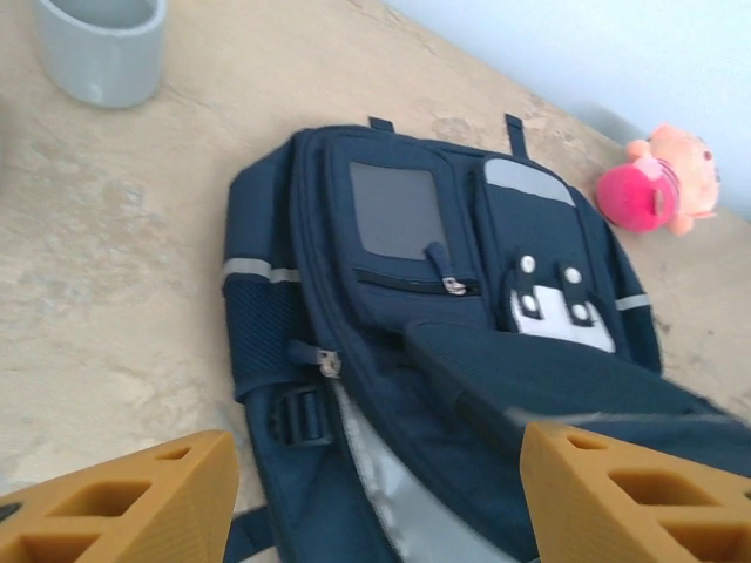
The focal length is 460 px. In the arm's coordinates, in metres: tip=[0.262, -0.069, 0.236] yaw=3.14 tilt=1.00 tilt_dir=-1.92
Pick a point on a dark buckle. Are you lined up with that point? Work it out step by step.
Dark buckle: at (300, 425)
Where the gripper would land, going straight down: (206, 484)
Offset right in the picture ≈ 0.038 m
Offset up in the picture ≈ 0.031 m
Picture right, in the arm's axes = (cos(yaw), sin(yaw)) = (cos(3.14), sin(3.14)) = (-1.000, 0.002)
Picture up, in the arm's axes = (-sin(yaw), cos(yaw)) = (-0.002, -1.000)
Move = offset right × picture right + offset up × picture up = 0.038 × (-1.000, 0.002) + 0.031 × (-0.002, -1.000) = (-0.038, -0.031) m
Goal = tip + move = (0.262, -0.069) + (-0.038, -0.031) = (0.224, -0.100) m
Distance to move = √((-0.038)² + (-0.031)²) = 0.049 m
Lined up (within 0.02 m)? 0.049 ≥ 0.02, so no
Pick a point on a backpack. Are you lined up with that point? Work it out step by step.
Backpack: at (364, 316)
Where the gripper would land, going straight down: (206, 484)
Offset right in the picture ≈ 0.064 m
Offset up in the picture ≈ 0.091 m
Picture right, in the arm's axes = (cos(yaw), sin(yaw)) = (cos(3.14), sin(3.14)) = (-1.000, 0.002)
Picture up, in the arm's axes = (-sin(yaw), cos(yaw)) = (-0.002, -1.000)
Move = offset right × picture right + offset up × picture up = 0.064 × (-1.000, 0.002) + 0.091 × (-0.002, -1.000) = (-0.064, -0.091) m
Goal = tip + move = (0.262, -0.069) + (-0.064, -0.091) = (0.198, -0.160) m
Distance to move = √((-0.064)² + (-0.091)²) = 0.111 m
Lined up (within 0.02 m)? 0.111 ≥ 0.02, so no
